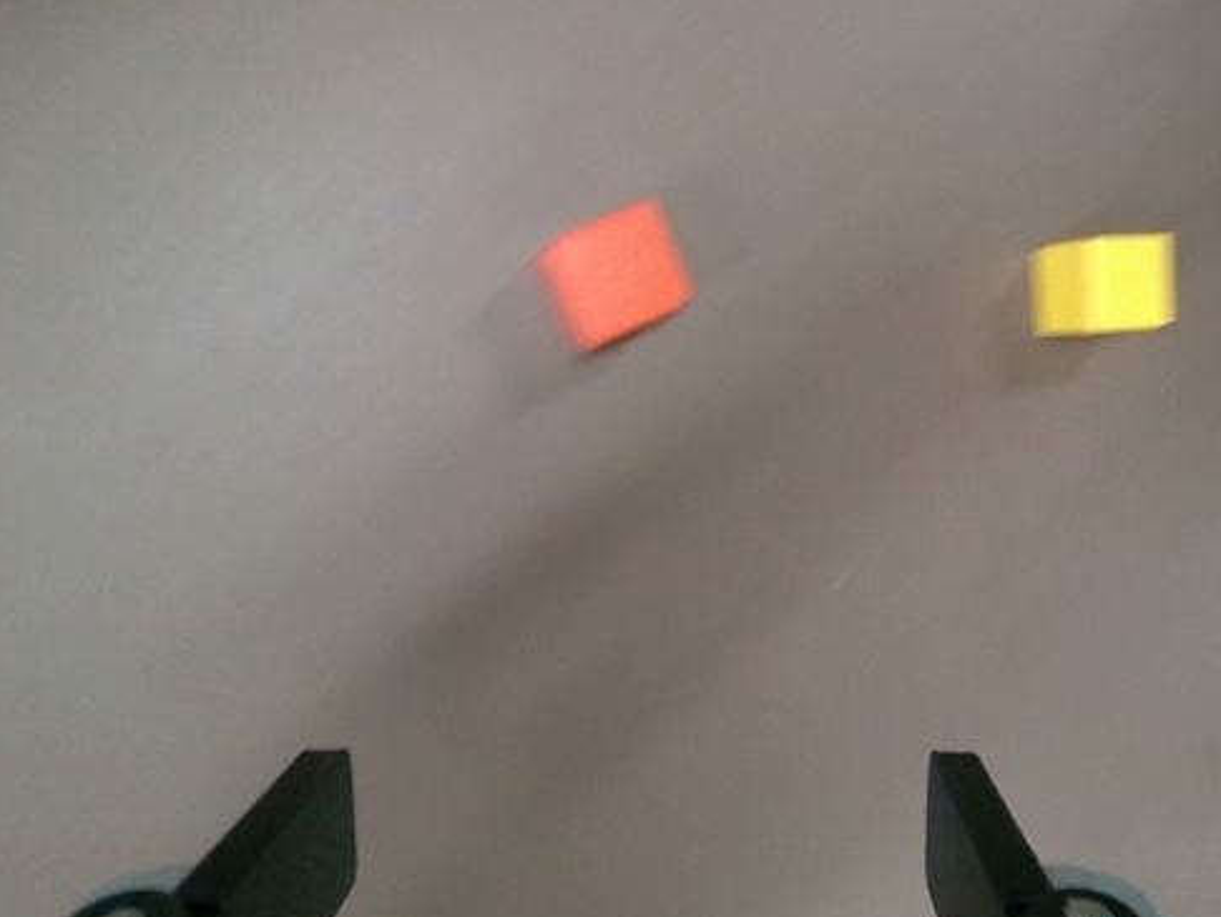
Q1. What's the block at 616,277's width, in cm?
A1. about 6.0 centimeters

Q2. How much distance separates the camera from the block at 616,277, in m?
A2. about 0.441 meters

